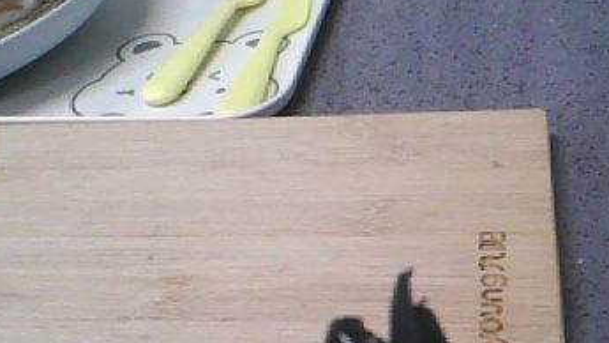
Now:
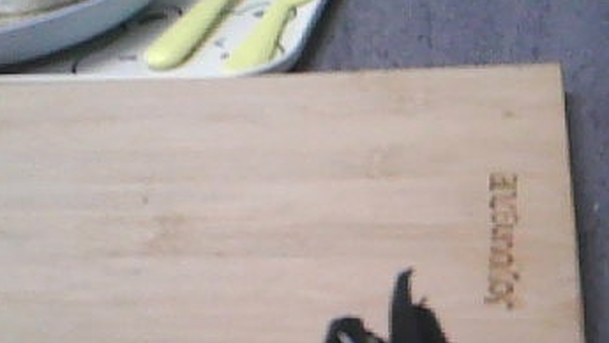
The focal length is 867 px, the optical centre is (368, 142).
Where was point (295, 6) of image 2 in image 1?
[288, 34]
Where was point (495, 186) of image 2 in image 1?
[484, 245]
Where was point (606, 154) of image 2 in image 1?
[589, 204]
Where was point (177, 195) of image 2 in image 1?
[181, 253]
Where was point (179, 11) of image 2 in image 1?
[174, 40]
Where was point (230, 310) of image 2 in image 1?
out of view
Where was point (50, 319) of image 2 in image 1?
out of view
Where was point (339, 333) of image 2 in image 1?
on the gripper
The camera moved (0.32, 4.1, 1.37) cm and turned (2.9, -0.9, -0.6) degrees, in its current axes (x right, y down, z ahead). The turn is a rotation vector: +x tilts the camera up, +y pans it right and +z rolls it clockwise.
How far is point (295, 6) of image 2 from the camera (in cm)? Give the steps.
Match in image 1: (288, 34)
Lens distortion: small
With the camera's turn undone = (288, 34) rotated by (-2.9, 0.9, 0.6) degrees = (303, 78)
Disparity in y = 78 - 6 = 72 px
Pixels from centre = 78 - 142 = -64 px
Depth = (focal length * move down - pixels from centre * move ahead) / disparity = (867 * 4.1 - (-64) * 1.37) / 72 = (3554.7 - (-87.68)) / 72 = 3642.38 / 72 = 50.6 cm
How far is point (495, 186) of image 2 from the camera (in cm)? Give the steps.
Match in image 1: (484, 245)
Lens distortion: small
With the camera's turn undone = (484, 245) rotated by (-2.9, 0.9, 0.6) degrees = (497, 291)
Disparity in y = 291 - 186 = 105 px
Pixels from centre = 291 - 142 = 149 px
Depth = (focal length * move down - pixels from centre * move ahead) / disparity = (867 * 4.1 - 149 * 1.37) / 105 = (3554.7 - 204.13) / 105 = 3350.57 / 105 = 31.9 cm
